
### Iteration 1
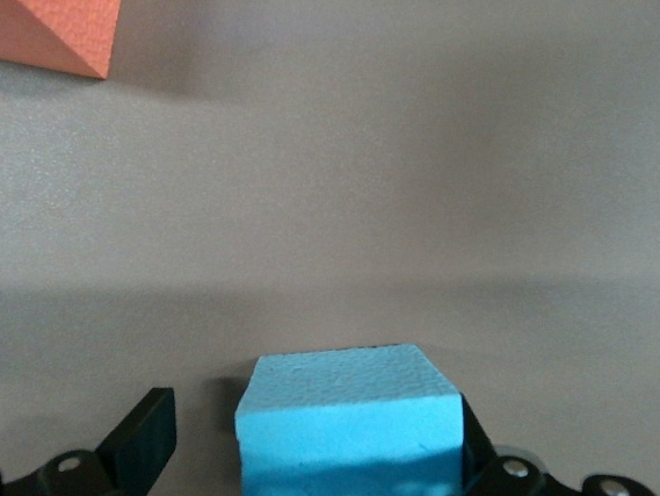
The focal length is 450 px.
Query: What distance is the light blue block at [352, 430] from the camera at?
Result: 11.4 centimeters

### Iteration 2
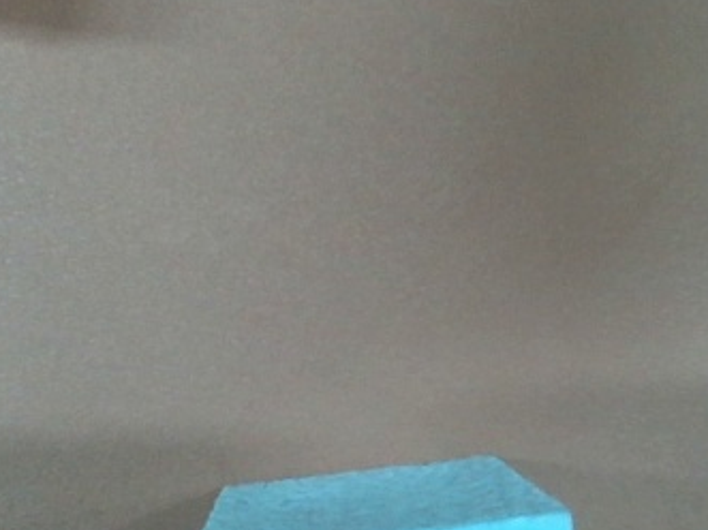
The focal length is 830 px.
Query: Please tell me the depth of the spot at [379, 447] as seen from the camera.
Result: 17.5 centimeters
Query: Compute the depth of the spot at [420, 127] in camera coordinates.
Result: 18.1 centimeters
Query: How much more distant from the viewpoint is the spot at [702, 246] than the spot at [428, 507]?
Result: 4.9 centimeters

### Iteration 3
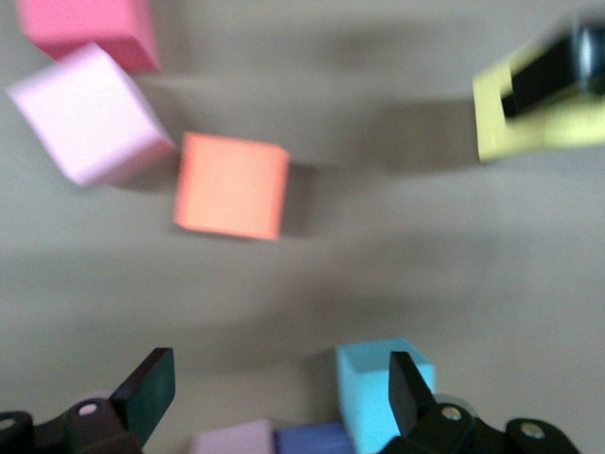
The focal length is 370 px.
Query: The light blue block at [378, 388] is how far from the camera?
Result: 26.2 centimeters
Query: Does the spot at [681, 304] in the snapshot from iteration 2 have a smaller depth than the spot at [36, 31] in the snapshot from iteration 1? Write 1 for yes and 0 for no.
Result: 0

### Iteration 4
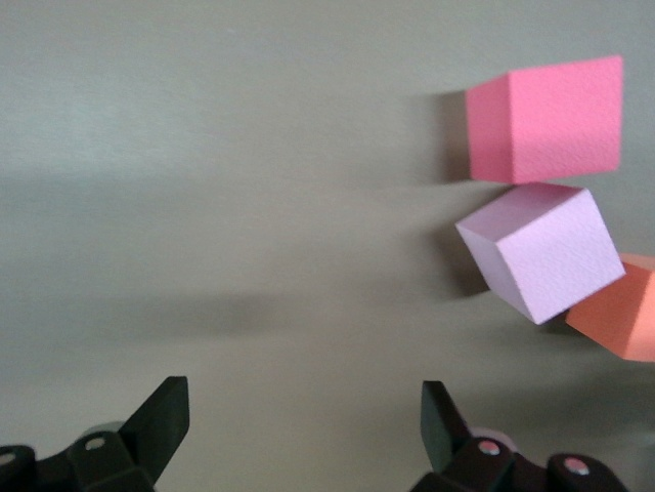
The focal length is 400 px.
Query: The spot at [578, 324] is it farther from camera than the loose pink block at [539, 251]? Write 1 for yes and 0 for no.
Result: 1

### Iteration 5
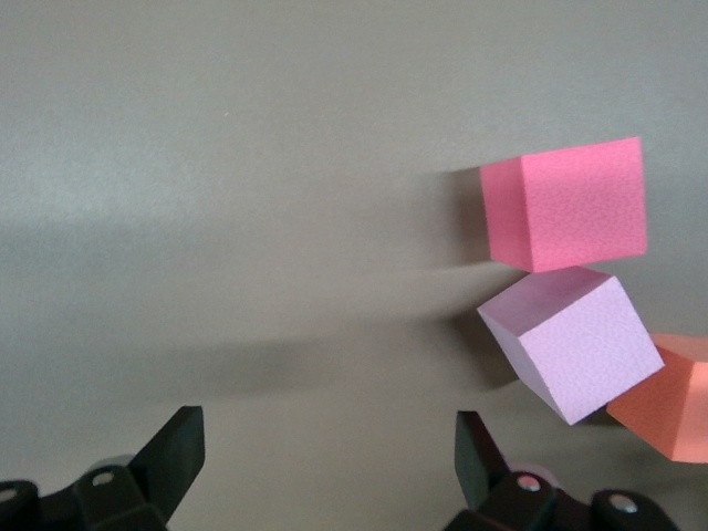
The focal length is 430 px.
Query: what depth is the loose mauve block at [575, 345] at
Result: 22.2 centimeters
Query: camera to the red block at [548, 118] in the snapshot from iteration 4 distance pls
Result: 21.1 centimeters
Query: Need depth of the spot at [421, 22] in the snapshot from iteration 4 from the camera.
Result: 25.1 centimeters
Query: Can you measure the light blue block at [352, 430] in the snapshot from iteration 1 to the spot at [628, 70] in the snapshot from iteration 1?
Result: 18.1 centimeters
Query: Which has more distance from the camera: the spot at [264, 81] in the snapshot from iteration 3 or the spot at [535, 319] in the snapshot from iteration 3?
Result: The spot at [535, 319] in the snapshot from iteration 3
